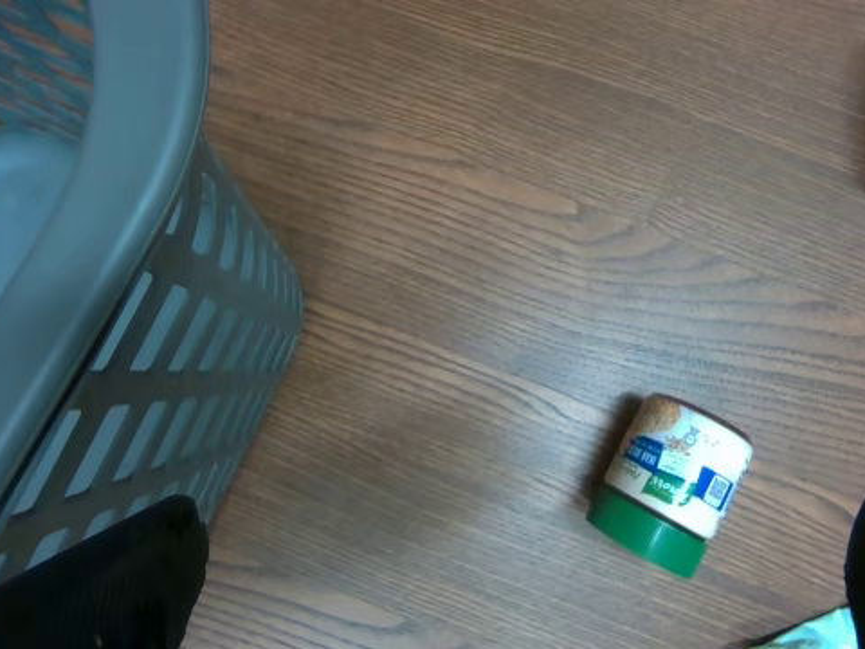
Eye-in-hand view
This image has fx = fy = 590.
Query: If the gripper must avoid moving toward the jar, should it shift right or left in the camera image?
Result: left
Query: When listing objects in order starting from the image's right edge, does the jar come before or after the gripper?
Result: before
